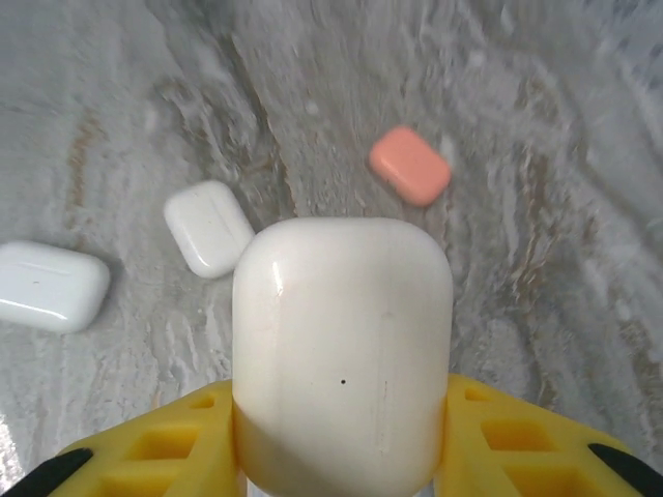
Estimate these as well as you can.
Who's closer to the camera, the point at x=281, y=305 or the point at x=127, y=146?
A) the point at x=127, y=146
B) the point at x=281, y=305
B) the point at x=281, y=305
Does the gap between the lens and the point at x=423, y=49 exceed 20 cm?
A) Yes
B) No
A) Yes
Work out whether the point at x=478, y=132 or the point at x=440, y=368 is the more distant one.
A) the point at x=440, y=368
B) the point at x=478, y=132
B) the point at x=478, y=132
